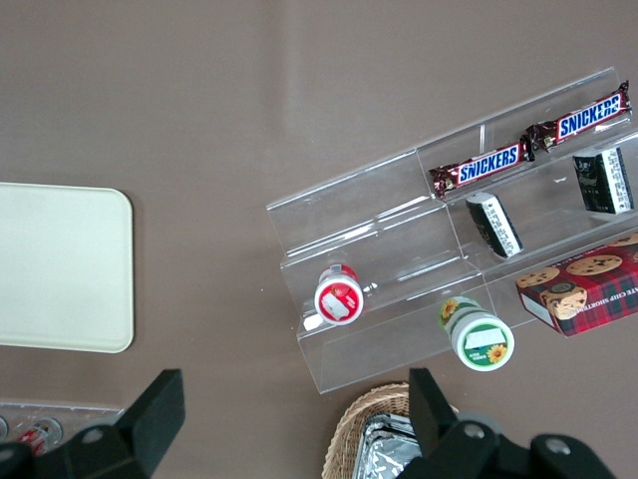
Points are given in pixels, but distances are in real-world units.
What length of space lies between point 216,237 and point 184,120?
170 millimetres

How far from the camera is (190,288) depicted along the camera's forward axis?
59.3 cm

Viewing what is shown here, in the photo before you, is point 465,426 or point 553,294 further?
point 553,294

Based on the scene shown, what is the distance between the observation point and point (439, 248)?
1.855 feet

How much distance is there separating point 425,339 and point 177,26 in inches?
20.94

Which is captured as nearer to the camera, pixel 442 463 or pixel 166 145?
pixel 442 463

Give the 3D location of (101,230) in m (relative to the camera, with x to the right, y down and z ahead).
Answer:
(-0.332, -0.010, 0.589)

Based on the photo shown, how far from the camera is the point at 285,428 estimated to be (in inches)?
24.27

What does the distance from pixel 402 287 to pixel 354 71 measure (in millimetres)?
308

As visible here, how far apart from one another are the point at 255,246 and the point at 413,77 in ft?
1.052

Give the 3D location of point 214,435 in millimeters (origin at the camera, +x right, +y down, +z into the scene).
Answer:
(-174, 313, 626)

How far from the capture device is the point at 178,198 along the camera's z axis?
1.886ft

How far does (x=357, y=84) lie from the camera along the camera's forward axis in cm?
53.8

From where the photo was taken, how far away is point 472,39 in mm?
525

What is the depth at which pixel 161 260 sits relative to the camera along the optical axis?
0.589 meters

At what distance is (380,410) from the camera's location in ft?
1.931

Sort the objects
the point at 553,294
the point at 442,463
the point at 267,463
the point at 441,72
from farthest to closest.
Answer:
1. the point at 267,463
2. the point at 441,72
3. the point at 553,294
4. the point at 442,463

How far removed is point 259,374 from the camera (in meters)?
0.607

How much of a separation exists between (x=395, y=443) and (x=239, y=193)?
16.02 inches

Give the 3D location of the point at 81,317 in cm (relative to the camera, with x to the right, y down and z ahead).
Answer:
(-37.3, 12.4, 61.0)

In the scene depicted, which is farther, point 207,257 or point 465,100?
point 207,257

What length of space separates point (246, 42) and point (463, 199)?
1.172 ft

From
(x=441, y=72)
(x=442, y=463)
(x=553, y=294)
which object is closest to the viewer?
(x=442, y=463)
